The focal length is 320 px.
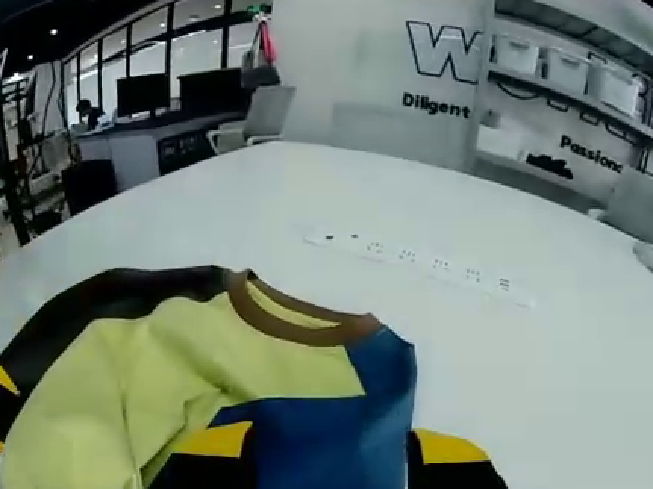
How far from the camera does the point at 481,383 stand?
214 mm

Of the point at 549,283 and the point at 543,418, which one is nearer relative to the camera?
the point at 543,418

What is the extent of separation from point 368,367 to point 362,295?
95 millimetres

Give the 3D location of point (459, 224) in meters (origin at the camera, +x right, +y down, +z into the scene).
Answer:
(0.220, -0.037, 0.498)

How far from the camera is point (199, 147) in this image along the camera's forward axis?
210.3cm

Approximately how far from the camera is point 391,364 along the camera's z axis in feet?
0.74

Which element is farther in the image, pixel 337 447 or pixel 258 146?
pixel 258 146

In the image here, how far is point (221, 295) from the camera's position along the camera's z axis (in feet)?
0.92

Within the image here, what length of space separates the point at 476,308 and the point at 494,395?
0.376 ft

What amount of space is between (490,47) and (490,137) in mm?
559

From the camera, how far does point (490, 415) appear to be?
0.19 m

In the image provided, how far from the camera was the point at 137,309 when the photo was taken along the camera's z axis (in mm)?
254

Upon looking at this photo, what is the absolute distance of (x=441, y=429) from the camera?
179 millimetres

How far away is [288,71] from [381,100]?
783 mm

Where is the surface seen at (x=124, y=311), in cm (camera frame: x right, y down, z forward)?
(-18.5, 5.6, 24.7)

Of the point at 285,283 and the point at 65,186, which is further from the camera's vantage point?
the point at 65,186

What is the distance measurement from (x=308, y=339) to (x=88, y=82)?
20.211 feet

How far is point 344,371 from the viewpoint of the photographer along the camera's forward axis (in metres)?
0.22

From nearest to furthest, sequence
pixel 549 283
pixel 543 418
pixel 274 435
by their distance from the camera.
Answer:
pixel 274 435 < pixel 543 418 < pixel 549 283

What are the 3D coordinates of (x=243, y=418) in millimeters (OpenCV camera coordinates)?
(-50, 103, 166)

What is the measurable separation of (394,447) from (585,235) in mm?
705

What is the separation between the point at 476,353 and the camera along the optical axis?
0.803 feet

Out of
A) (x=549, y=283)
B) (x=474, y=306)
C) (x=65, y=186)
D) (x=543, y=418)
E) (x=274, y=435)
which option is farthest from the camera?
(x=65, y=186)
